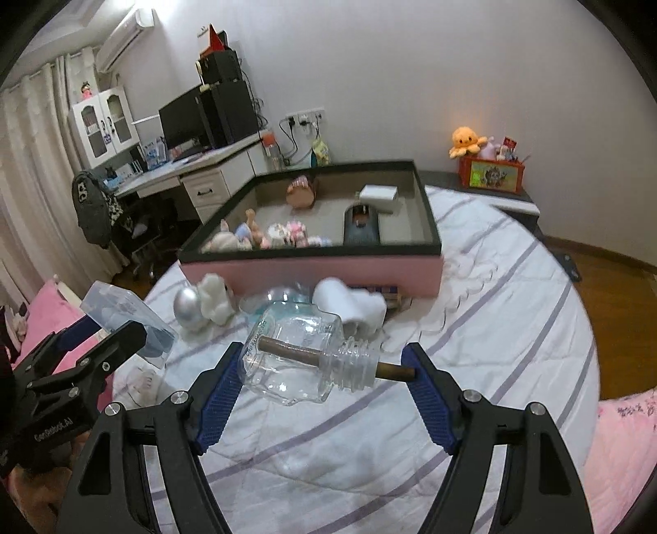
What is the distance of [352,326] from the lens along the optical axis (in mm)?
180

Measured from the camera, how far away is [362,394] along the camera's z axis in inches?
6.62

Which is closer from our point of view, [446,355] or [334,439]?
[334,439]

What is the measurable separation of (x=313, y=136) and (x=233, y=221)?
1211mm

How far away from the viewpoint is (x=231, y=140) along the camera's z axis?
1.145 metres

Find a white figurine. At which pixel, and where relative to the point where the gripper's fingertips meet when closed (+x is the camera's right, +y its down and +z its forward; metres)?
(213, 295), offset (-0.106, -0.023, 0.096)

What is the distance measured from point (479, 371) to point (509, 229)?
0.719 ft

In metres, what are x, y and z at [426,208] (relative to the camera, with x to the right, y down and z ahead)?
(0.110, -0.078, 0.246)

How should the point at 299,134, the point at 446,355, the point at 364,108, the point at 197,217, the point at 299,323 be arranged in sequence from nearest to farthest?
the point at 299,323
the point at 446,355
the point at 364,108
the point at 299,134
the point at 197,217

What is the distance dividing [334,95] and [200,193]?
0.898 meters

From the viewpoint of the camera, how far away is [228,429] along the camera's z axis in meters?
0.159

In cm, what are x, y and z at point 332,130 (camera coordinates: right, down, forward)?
(5.3, -85.8, 125.9)

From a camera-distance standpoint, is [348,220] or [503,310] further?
[348,220]

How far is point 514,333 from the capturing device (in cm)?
16.8

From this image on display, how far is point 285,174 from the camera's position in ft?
1.330

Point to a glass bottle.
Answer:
[296, 357]

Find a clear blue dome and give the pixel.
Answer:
(283, 297)

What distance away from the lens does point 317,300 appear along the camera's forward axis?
19.3cm

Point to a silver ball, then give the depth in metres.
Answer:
(186, 306), 0.227 metres

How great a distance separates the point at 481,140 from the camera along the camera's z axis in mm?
877

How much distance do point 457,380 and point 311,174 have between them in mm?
366
